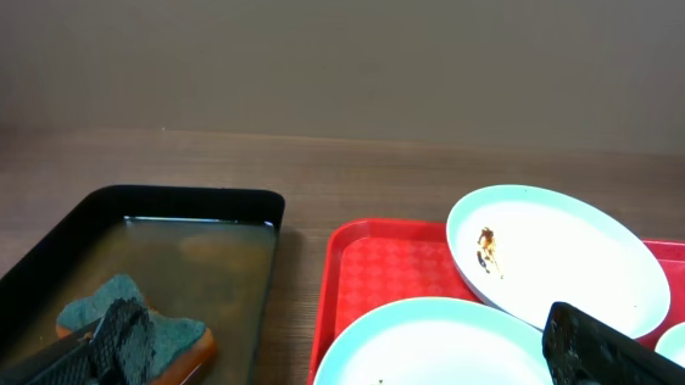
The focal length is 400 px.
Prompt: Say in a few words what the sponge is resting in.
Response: In the black tray

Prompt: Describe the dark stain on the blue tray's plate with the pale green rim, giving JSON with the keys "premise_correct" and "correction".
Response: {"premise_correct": false, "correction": "The tray holding the plates is red, not blue."}

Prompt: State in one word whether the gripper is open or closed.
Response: Open

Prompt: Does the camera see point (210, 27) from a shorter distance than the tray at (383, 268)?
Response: nope

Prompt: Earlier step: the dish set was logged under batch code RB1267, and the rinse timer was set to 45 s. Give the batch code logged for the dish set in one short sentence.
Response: The dish set's batch code is RB1267.

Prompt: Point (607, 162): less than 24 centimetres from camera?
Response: nope

